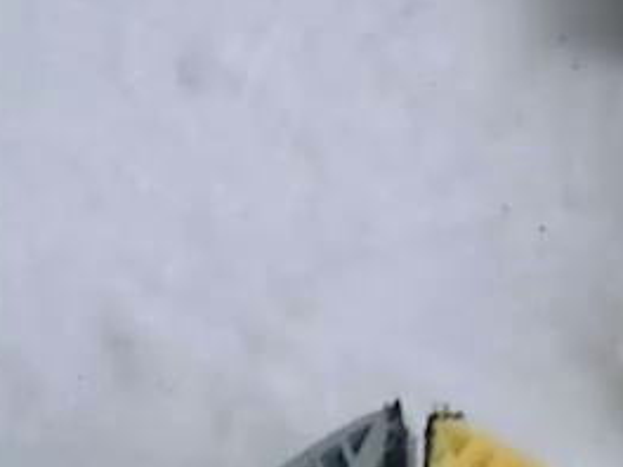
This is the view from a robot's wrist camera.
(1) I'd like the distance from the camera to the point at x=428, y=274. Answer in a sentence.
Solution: Looking through the camera, the point at x=428, y=274 is about 19.3 centimetres away.
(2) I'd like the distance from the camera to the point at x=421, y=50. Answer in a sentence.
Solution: Looking through the camera, the point at x=421, y=50 is about 21.7 centimetres away.
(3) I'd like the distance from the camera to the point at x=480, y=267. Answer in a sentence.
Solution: Looking through the camera, the point at x=480, y=267 is about 18.9 centimetres away.
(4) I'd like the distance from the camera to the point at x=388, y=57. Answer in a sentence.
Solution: Looking through the camera, the point at x=388, y=57 is about 22.0 centimetres away.
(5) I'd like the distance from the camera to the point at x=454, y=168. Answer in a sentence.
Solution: Looking through the camera, the point at x=454, y=168 is about 20.1 centimetres away.
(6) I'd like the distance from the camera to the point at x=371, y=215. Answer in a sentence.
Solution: Looking through the camera, the point at x=371, y=215 is about 20.5 centimetres away.
